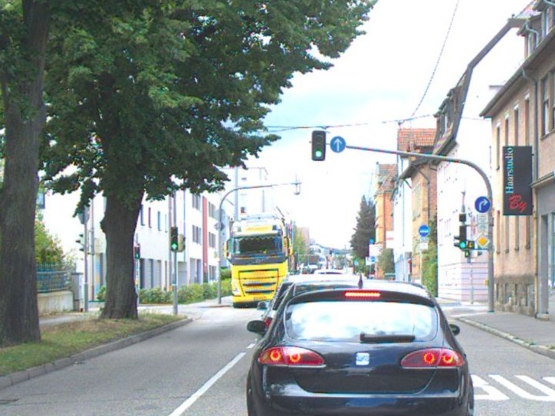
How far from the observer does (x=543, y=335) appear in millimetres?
28691

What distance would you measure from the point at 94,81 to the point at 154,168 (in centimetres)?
361

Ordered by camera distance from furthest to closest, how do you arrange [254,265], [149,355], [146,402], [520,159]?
[254,265]
[520,159]
[149,355]
[146,402]

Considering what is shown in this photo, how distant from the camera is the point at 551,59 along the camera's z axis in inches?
1363

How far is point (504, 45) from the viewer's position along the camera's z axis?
60.2 metres

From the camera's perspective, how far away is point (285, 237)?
5425cm

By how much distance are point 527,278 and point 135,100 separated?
46.4 ft

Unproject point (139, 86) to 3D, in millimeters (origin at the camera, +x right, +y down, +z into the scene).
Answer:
(-3722, -3148, 34329)

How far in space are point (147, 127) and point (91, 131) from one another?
5.68 metres

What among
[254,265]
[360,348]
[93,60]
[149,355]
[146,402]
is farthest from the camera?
[254,265]

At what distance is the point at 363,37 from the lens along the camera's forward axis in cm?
3705

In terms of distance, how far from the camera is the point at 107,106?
33.6 meters

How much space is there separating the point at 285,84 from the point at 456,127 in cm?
2388

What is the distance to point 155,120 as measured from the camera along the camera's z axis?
3563 cm

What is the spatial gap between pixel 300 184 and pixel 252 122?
23.2 metres

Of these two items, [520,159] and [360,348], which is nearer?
[360,348]

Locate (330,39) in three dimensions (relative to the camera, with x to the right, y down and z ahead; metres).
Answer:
(1.49, -4.50, 35.00)

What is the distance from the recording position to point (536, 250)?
3688cm

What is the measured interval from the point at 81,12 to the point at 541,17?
2212 centimetres

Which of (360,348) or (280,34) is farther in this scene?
(280,34)

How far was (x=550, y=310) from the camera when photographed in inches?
1412

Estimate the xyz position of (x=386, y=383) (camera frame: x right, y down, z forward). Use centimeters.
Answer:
(78, 120, 876)
